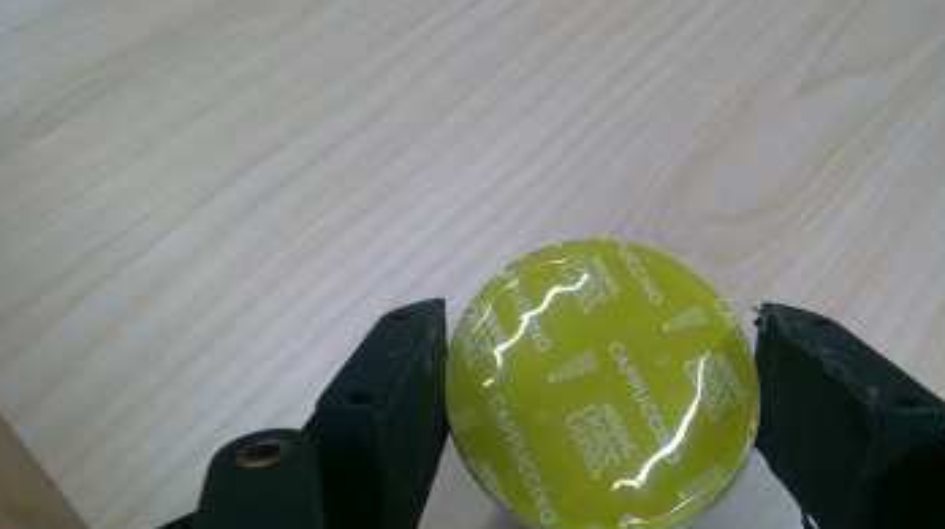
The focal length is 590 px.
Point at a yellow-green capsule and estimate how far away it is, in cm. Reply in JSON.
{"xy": [601, 405], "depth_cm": 8.4}
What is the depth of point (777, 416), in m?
0.09
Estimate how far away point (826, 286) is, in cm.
16.3
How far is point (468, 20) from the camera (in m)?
0.21
